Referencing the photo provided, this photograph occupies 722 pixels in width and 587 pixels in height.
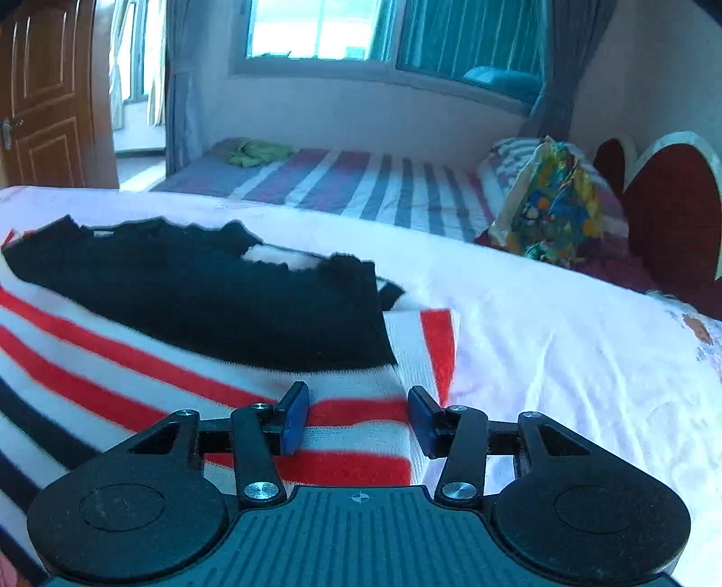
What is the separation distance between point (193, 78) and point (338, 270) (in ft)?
5.874

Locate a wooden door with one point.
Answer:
(45, 99)

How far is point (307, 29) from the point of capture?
4.290 feet

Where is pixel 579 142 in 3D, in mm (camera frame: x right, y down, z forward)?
(1114, -868, 1290)

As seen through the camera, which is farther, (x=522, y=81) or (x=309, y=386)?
(x=522, y=81)

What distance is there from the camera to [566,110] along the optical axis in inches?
47.70

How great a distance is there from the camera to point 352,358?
0.174m

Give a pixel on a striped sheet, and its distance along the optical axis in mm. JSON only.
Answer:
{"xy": [361, 185], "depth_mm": 1215}

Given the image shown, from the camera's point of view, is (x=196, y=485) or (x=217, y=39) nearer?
(x=196, y=485)

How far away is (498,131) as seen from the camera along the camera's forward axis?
4.679 feet

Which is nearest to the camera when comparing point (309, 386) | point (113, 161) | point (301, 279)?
point (309, 386)

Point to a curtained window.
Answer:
(361,32)

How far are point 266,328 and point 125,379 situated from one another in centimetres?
8.7

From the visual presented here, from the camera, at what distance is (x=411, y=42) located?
1.280m

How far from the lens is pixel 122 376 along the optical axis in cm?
14.4

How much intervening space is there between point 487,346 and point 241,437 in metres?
0.187

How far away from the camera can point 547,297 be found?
28.1 cm

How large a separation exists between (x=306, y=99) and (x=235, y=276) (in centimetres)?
162.2

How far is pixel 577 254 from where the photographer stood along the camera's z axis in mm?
936

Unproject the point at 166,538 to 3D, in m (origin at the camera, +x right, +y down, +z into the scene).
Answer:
(-0.032, 0.037, 0.038)
